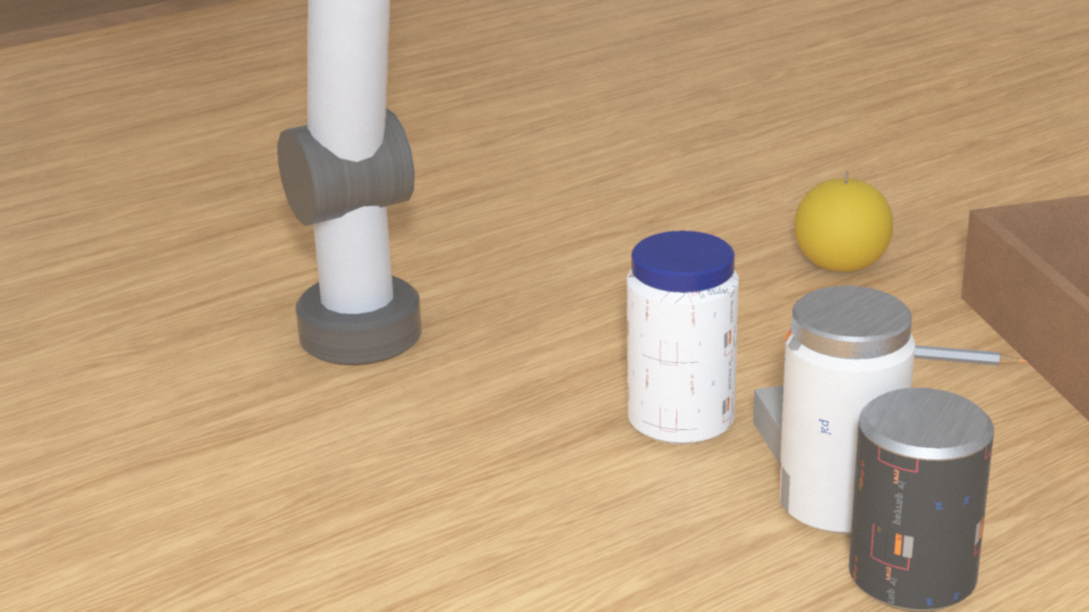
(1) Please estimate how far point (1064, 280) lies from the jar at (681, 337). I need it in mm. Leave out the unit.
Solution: 286
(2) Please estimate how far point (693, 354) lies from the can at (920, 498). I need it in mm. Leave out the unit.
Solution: 213
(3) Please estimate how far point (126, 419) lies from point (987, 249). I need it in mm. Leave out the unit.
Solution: 640
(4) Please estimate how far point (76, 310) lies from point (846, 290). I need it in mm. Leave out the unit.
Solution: 636
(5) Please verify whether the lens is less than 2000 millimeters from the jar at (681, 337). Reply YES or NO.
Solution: YES
